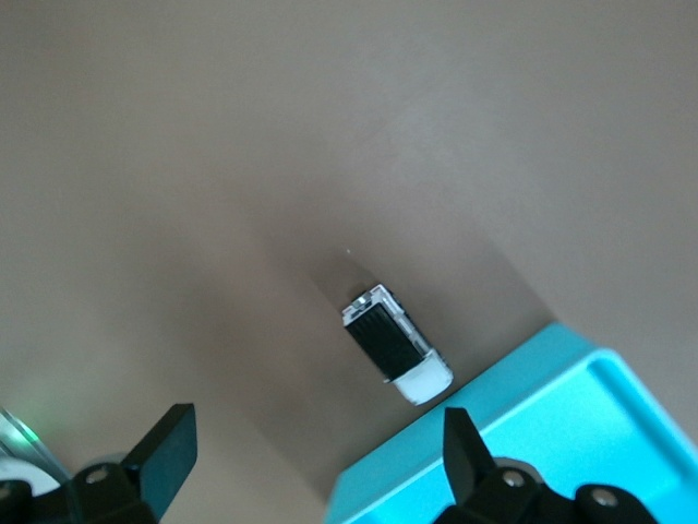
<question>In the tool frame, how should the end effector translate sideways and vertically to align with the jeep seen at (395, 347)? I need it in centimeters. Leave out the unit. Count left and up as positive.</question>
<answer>(-5.3, -4.3)</answer>
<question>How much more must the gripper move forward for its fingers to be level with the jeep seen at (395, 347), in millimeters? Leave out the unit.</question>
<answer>220</answer>
